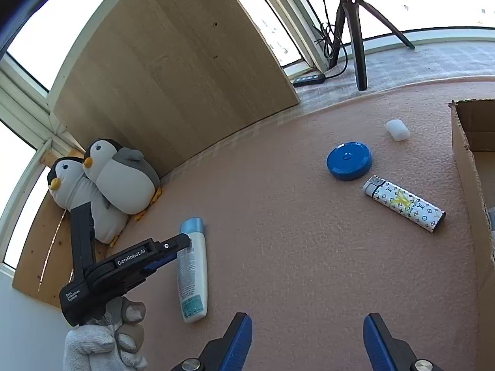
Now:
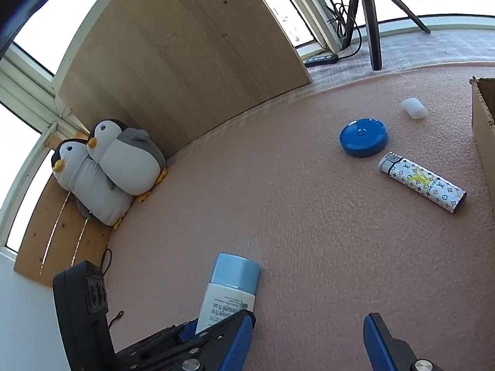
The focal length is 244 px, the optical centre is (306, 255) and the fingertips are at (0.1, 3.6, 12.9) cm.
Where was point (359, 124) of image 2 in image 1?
[345, 148]
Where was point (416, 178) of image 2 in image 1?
[398, 200]
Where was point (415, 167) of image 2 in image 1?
[397, 190]
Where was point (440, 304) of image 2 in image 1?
[421, 317]
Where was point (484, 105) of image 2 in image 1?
[461, 129]
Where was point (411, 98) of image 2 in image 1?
[394, 120]
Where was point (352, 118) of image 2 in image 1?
[338, 141]
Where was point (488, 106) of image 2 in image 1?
[466, 129]
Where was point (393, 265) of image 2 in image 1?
[377, 283]
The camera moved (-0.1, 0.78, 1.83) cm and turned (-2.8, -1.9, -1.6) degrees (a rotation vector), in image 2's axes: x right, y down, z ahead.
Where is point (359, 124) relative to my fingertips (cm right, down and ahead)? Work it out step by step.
Same point in image 1: (345, 148)
Lens distortion: too large to triangulate
Depth by eye ≈ 22.7 cm
Right of the camera ≈ 5.6 cm
Down from the camera ≈ -13.9 cm
Offset = (right, down, depth) - fingertips = (5.6, -13.9, 22.7) - (0.1, 3.6, 12.9) = (5.5, -17.5, 9.8) cm
Would closing now pinch that exact spot? no
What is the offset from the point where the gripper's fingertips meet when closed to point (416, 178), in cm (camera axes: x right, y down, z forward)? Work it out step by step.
Same point in image 1: (398, 200)
Lens distortion: too large to triangulate
Depth by eye ≈ 18.1 cm
Right of the camera ≈ 9.2 cm
Down from the camera ≈ -6.4 cm
Offset = (right, down, depth) - fingertips = (9.2, -6.4, 18.1) - (0.1, 3.6, 12.9) = (9.1, -10.0, 5.2) cm
Would closing now pinch that exact spot? no
